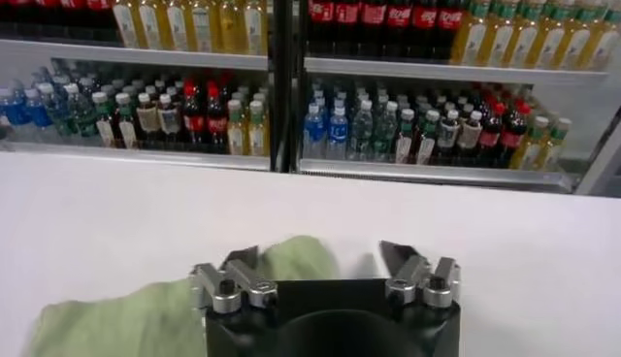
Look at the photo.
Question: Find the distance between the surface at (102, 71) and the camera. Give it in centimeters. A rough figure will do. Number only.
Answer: 116

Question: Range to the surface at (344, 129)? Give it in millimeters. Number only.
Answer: 1037

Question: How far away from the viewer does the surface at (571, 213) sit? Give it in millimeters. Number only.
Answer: 284

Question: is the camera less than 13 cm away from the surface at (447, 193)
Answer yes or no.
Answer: No.

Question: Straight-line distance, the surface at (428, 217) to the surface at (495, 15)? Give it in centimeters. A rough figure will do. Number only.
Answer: 88

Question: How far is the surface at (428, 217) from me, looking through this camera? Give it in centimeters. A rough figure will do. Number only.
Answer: 27

